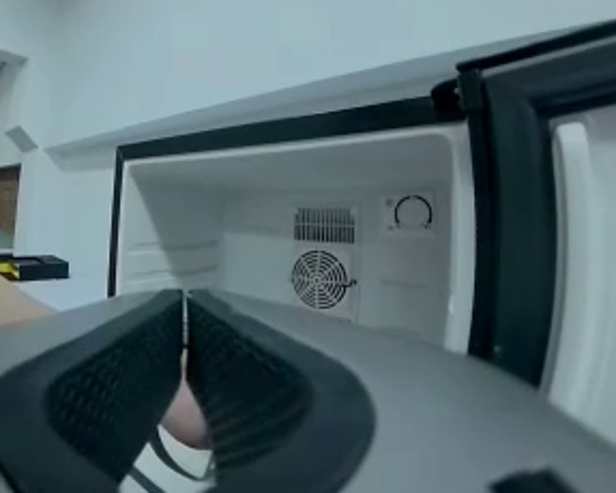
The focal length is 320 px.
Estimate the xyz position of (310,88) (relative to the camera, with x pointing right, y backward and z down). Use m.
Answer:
(0.025, -0.836, -0.416)

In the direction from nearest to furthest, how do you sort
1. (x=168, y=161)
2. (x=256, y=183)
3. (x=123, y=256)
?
(x=168, y=161)
(x=123, y=256)
(x=256, y=183)

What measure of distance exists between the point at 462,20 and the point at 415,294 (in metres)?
0.621

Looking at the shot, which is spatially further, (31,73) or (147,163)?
(31,73)

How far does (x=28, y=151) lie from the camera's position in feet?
5.058

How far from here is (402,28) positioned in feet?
2.277

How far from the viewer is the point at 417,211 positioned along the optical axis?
0.422 metres

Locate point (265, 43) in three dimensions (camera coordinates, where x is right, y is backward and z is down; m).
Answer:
(-0.094, -0.837, -0.584)

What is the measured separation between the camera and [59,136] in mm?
1419

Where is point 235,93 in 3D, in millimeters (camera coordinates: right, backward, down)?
(-201, -898, -456)

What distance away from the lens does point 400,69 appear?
74.5 centimetres

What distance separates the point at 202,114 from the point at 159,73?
0.293m

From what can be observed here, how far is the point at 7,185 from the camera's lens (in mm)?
2036

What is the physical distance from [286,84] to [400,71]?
299 mm

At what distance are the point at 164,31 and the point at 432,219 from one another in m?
1.209

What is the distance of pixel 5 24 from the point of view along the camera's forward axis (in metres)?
1.109

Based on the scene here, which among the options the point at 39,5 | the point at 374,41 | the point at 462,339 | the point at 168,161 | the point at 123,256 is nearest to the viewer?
the point at 462,339

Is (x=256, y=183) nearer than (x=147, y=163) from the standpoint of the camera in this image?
No

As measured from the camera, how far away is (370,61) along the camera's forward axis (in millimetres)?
737

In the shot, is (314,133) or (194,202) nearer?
(314,133)

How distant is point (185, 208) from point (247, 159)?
8.21 inches

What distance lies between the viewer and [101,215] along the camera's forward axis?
4.564ft

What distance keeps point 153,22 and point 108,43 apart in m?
0.385
